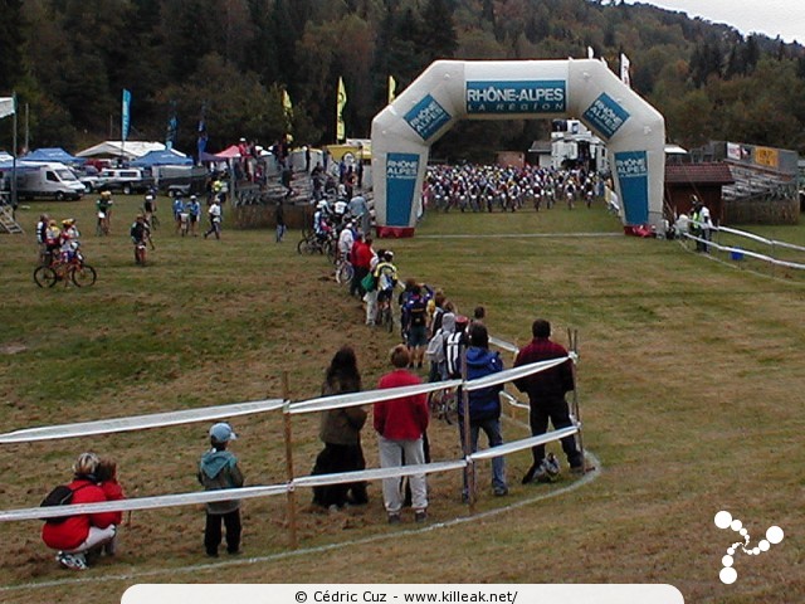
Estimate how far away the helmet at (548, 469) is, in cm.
1148.4
